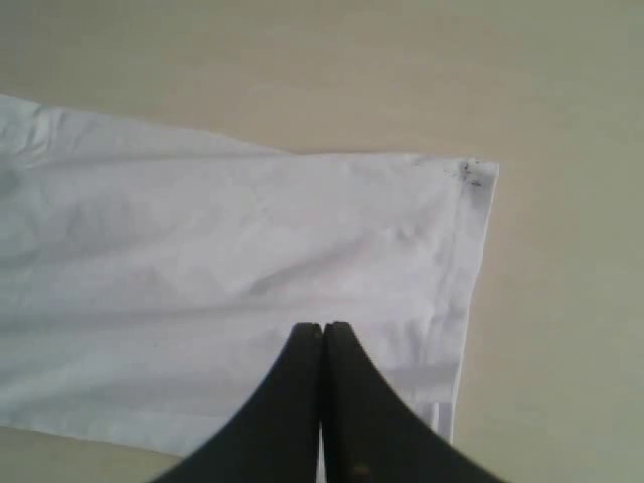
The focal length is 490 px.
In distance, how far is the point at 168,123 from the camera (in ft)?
1.190

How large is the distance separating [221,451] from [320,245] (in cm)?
26.3

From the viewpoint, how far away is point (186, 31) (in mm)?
386

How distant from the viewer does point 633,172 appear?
336 millimetres

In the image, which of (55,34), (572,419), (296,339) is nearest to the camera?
(296,339)

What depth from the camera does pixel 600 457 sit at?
28.8cm

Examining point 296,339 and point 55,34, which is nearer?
point 296,339

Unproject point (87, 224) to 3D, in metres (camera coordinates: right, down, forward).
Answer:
(-0.157, 0.001, 0.336)

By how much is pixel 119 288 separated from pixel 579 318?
29.2cm

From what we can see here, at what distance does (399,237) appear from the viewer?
32.8 cm

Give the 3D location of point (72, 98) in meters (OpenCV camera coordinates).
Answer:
(-0.183, -0.093, 0.371)

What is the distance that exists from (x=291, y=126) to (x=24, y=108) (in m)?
0.196

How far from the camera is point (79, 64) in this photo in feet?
1.247

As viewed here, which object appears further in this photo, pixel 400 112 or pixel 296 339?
pixel 400 112

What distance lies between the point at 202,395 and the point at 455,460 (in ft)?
0.872

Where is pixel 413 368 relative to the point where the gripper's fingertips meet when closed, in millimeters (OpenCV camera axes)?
(57, 58, 186)

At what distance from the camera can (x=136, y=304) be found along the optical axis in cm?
32.0

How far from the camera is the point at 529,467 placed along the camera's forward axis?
288 mm

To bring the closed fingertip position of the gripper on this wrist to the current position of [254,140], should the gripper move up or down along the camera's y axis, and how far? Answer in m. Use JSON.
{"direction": "up", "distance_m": 0.091}

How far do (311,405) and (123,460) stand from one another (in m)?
0.272

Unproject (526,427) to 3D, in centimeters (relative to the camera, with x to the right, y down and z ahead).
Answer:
(12.1, 12.0, 29.5)

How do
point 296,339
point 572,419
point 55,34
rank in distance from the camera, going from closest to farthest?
point 296,339 → point 572,419 → point 55,34

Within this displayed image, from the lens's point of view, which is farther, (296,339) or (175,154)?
(175,154)

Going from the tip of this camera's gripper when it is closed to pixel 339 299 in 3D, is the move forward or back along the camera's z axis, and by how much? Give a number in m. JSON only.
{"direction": "forward", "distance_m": 0.198}

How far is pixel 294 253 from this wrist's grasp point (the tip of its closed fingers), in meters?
0.209

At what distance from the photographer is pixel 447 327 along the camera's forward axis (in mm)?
312
